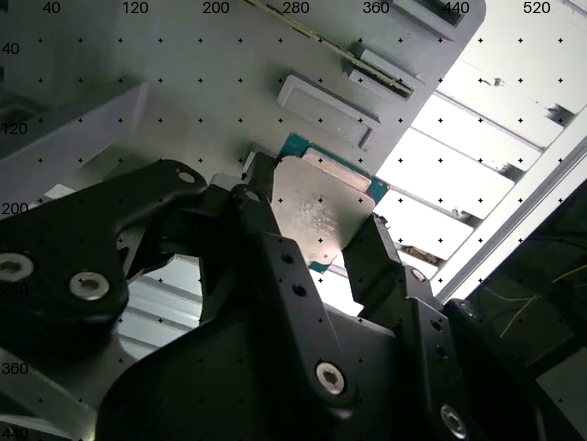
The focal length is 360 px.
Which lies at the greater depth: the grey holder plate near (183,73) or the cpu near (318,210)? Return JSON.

{"answer": "grey holder plate"}

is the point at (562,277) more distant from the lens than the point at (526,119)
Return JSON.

{"answer": true}

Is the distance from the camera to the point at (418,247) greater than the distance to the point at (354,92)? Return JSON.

{"answer": true}

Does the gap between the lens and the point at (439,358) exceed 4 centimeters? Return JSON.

{"answer": true}

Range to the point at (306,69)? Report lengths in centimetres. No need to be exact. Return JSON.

{"answer_cm": 19}

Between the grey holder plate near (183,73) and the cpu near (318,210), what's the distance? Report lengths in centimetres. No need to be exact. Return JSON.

{"answer_cm": 12}

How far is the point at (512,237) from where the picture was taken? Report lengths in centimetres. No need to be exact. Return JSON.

{"answer_cm": 25}

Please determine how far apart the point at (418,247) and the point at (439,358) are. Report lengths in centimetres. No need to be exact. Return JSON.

{"answer_cm": 19}

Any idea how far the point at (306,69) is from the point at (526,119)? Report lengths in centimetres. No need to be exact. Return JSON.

{"answer_cm": 13}

